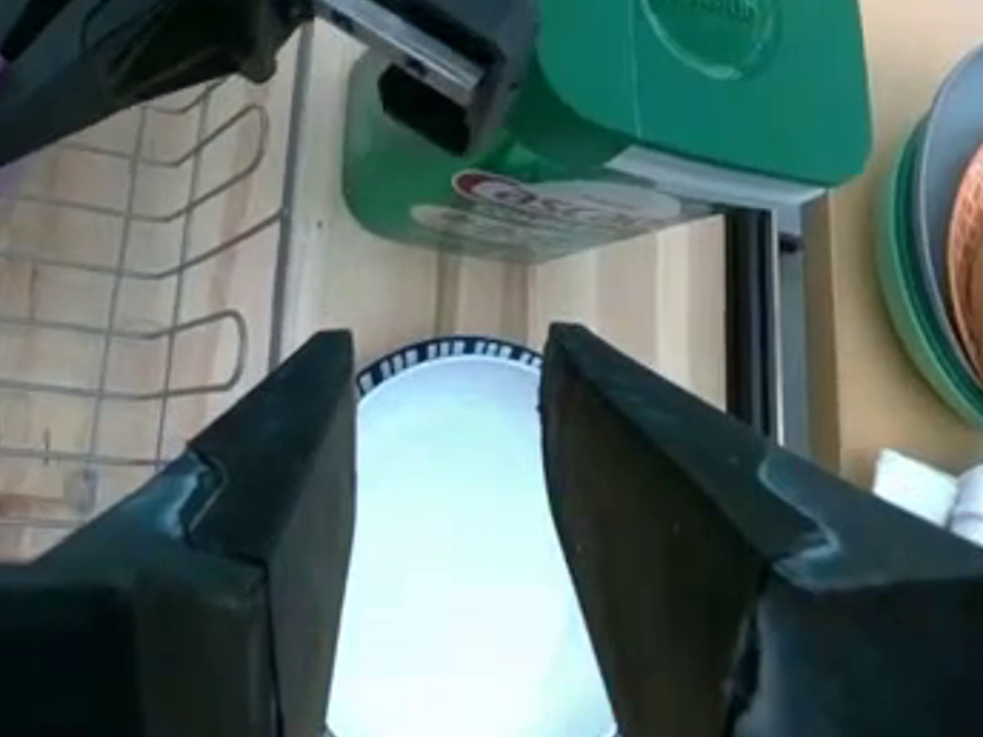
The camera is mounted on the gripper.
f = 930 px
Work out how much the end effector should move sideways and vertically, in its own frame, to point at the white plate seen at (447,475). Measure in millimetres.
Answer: 34 mm right, 221 mm down
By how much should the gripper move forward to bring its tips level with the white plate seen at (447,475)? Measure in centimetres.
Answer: about 29.5 cm
